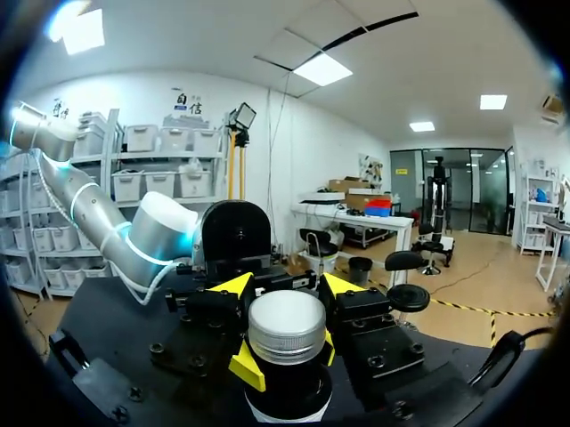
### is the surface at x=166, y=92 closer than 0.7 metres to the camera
Nope

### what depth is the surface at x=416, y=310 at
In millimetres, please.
812 millimetres.

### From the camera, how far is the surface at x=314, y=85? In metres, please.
It's roughly 2.29 metres from the lens.

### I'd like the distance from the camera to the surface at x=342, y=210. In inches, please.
It's about 79 inches away.

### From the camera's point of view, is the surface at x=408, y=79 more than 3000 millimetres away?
Nope

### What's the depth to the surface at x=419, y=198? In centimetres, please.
The depth is 424 centimetres.

